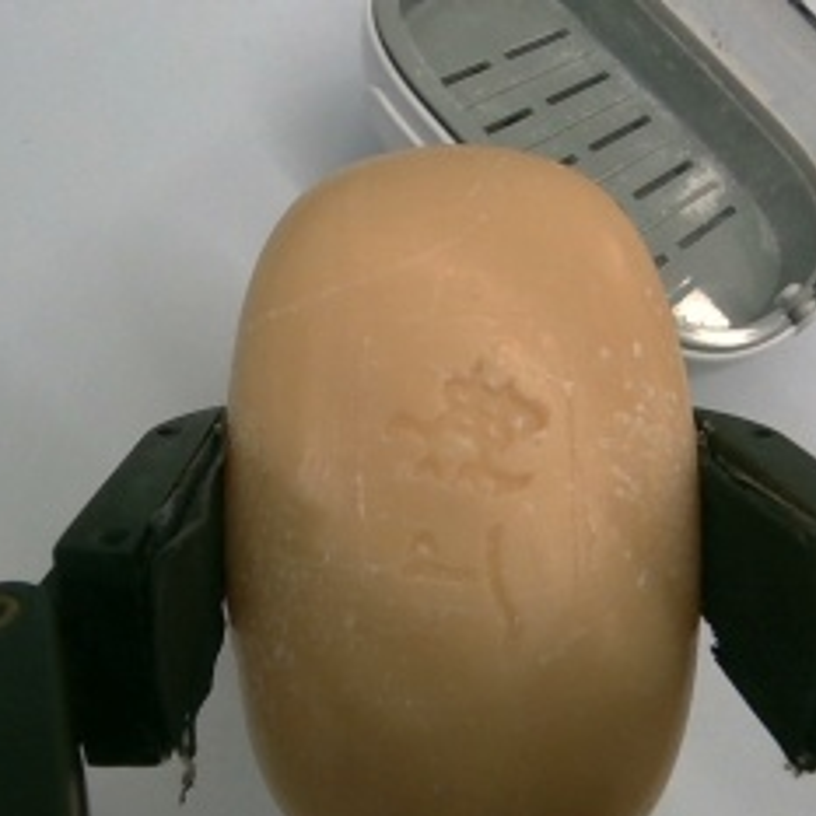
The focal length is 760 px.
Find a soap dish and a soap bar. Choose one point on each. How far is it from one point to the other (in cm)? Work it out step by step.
Soap dish: pixel (705, 99), depth ≈ 19.7 cm
Soap bar: pixel (460, 436), depth ≈ 7.2 cm
Offset across the image ≈ 11.3 cm
Depth offset = 19.7 - 7.2 = 12.5 cm
Distance = √(offset across the image² + depth offset²) = √(11.3² + 12.5²) = 16.9 cm
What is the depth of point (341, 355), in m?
0.075
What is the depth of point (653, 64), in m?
0.201
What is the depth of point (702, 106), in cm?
19.8
